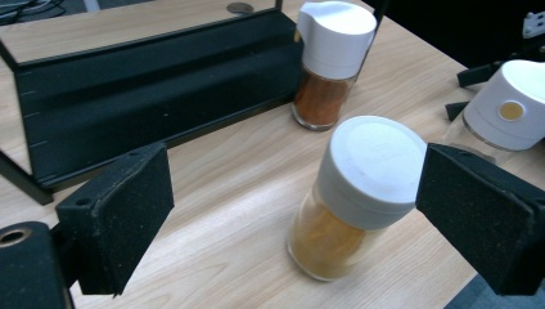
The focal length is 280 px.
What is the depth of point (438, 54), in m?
0.479
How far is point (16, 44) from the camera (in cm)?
38.7
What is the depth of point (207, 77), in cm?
36.1
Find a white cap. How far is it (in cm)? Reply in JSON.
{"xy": [360, 193], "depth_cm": 13.3}
